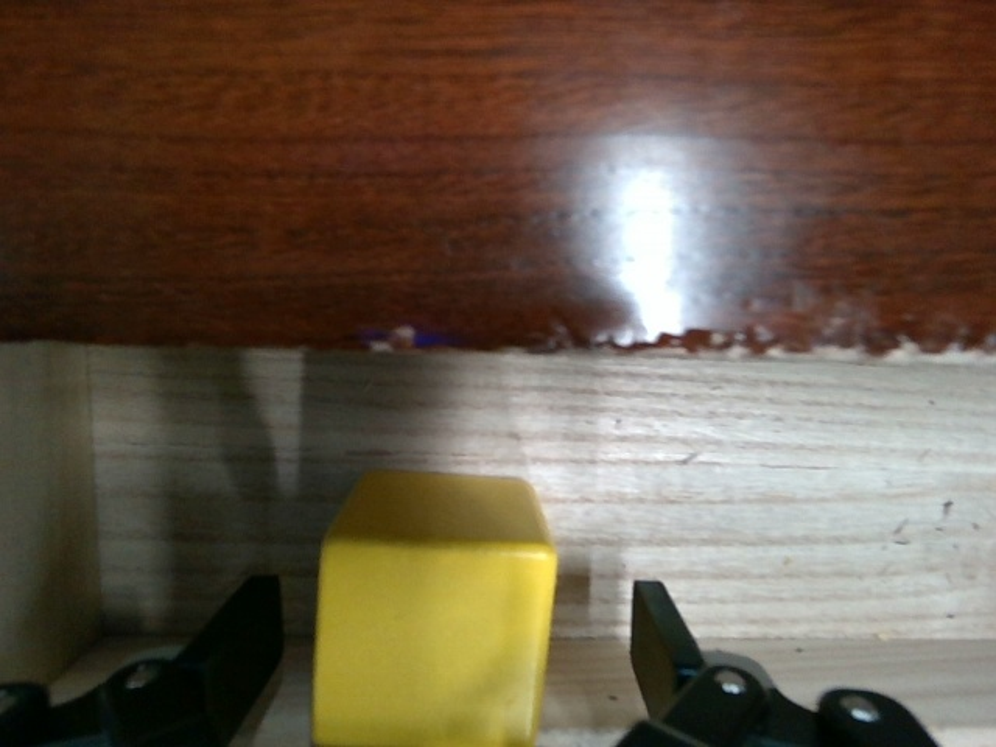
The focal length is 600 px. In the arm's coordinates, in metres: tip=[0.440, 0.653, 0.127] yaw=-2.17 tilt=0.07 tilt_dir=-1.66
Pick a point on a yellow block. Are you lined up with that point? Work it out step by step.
Yellow block: pixel (433, 617)
Going straight down, the gripper lands at: (462, 595)
Error right in the image ~ -0.007 m
Error up in the image ~ 0.012 m (as if seen from straight overhead; perspective puts the point's pixel below the landing spot)
Image right, in the arm's axes = (cos(yaw), sin(yaw)) = (cos(-2.17), sin(-2.17)) = (-0.564, -0.826)
Image up, in the arm's axes = (-sin(yaw), cos(yaw)) = (0.826, -0.564)
Move = error right * image right + error up * image up = -0.007 * (-0.564, -0.826) + 0.012 * (0.826, -0.564) = (0.014, -0.001) m
Target = tip + move = (0.440, 0.653) + (0.014, -0.001) = (0.454, 0.652) m
Length of the move = sqrt(0.014**2 + (-0.001)**2) = 0.014 m
Lined up (within 0.02 m)? 0.014 < 0.02, so yes
